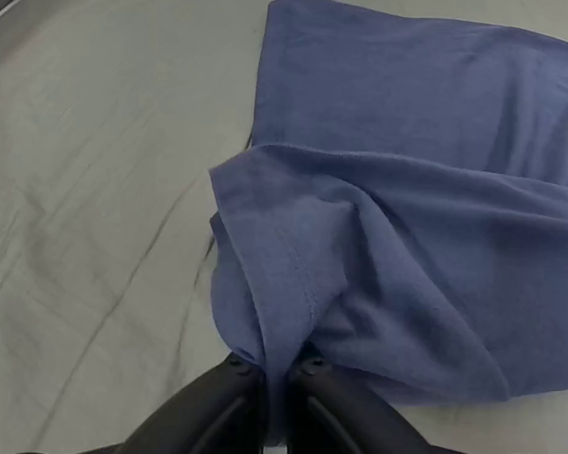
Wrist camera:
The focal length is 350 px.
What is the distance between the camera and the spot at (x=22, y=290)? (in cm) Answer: The spot at (x=22, y=290) sits about 15.3 centimeters away.
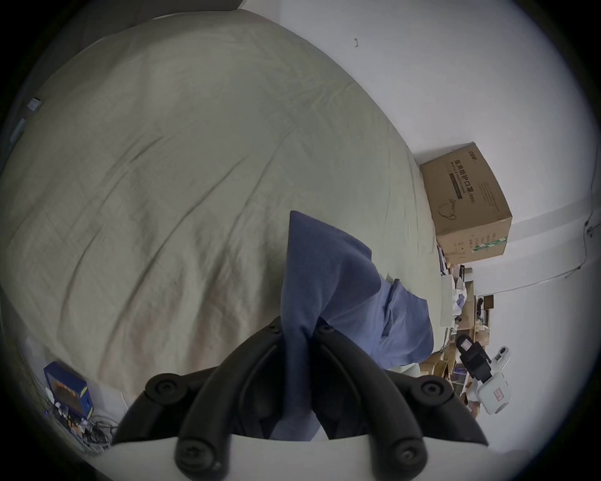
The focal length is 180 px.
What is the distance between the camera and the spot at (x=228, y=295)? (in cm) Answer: The spot at (x=228, y=295) sits about 13.5 centimeters away.
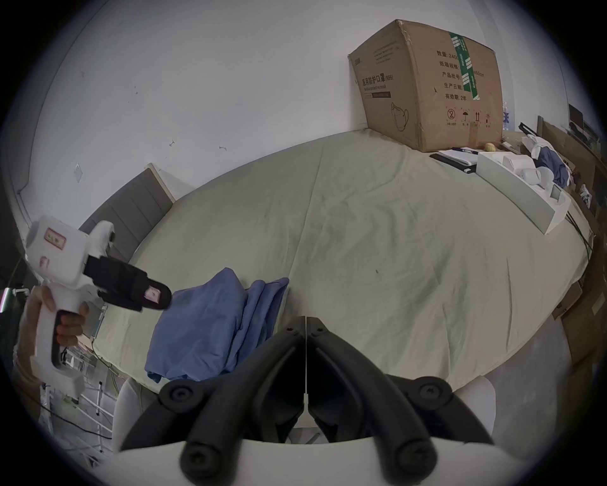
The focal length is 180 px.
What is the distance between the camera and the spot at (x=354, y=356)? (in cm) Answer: The spot at (x=354, y=356) sits about 6.5 centimeters away.
